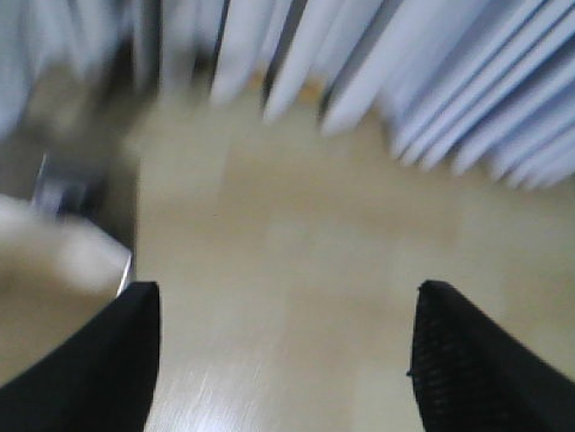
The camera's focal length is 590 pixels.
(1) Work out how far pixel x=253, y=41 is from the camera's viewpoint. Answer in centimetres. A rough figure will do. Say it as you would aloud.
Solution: ninety-seven centimetres
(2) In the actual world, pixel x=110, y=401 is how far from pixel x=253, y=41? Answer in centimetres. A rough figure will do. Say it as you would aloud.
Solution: ninety-four centimetres
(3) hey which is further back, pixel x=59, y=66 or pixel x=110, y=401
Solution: pixel x=59, y=66
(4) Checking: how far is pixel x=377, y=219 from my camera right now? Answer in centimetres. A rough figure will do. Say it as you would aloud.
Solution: one hundred twenty-one centimetres
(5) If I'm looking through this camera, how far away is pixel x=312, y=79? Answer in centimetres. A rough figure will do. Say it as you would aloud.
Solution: one hundred ten centimetres
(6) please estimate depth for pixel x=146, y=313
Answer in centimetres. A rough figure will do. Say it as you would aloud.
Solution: ten centimetres
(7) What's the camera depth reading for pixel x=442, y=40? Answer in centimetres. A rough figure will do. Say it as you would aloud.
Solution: ninety-one centimetres
